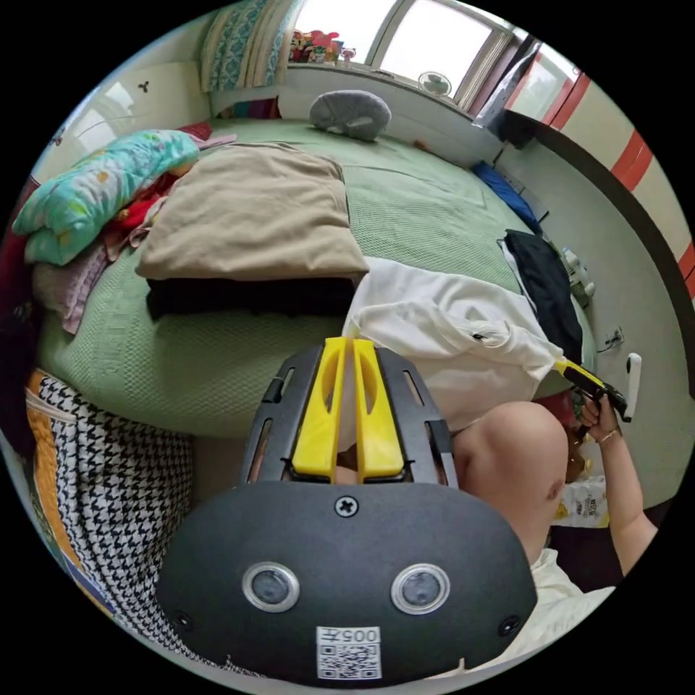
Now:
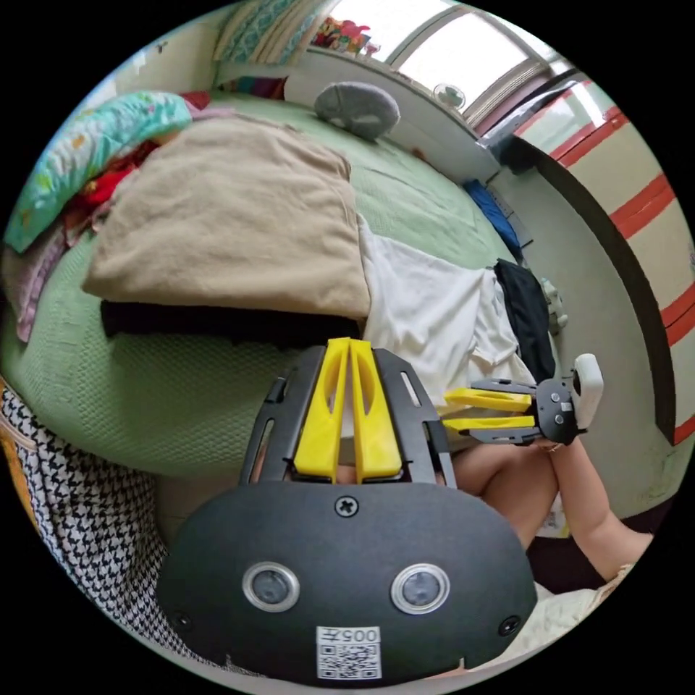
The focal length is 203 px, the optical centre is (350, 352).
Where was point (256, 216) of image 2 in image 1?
[260, 215]
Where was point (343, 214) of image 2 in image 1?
[333, 205]
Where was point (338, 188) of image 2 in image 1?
[329, 186]
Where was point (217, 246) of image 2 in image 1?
[232, 238]
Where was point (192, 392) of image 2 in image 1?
[219, 353]
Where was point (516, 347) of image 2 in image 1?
[533, 315]
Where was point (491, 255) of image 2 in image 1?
[502, 229]
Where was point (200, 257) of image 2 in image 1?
[221, 245]
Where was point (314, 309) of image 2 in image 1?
[309, 275]
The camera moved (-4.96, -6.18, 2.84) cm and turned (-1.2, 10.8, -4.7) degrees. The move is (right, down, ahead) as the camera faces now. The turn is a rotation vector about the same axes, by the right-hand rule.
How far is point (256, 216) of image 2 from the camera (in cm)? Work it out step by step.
Match in image 1: (260, 215)
Lens distortion: too large to triangulate
Depth: about 16.0 cm
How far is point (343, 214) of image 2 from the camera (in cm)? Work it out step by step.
Match in image 1: (333, 205)
Lens distortion: too large to triangulate
Depth: about 24.2 cm
